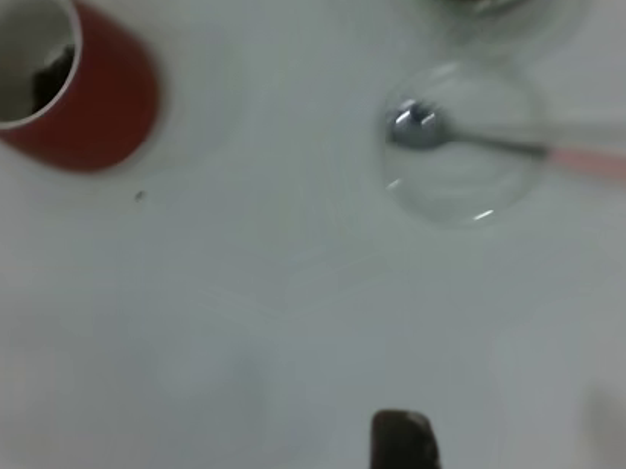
What's the depth to the spot at pixel (35,445)?
Around 51.5 centimeters

Give me the direct distance from the spot at pixel (40,5) to the spot at pixel (35,445).
Around 24.0 centimeters

Work out how far the spot at pixel (497,210) is from the spot at pixel (9,421).
Around 29.3 centimeters

What's the distance from my viewpoint to the spot at pixel (139,233)?
Around 51.7 centimeters

Estimate the camera's range to the spot at pixel (25,382).
Around 52.1 centimeters

In the actual world, the spot at pixel (25,382) is how far from the spot at pixel (430,40)?
Around 29.4 centimeters

I want to know how far the spot at pixel (430,40) is from the camera.
Around 49.3 centimeters

What depth would a depth sensor at the camera report for the spot at pixel (497,210)?
Around 47.0 centimeters

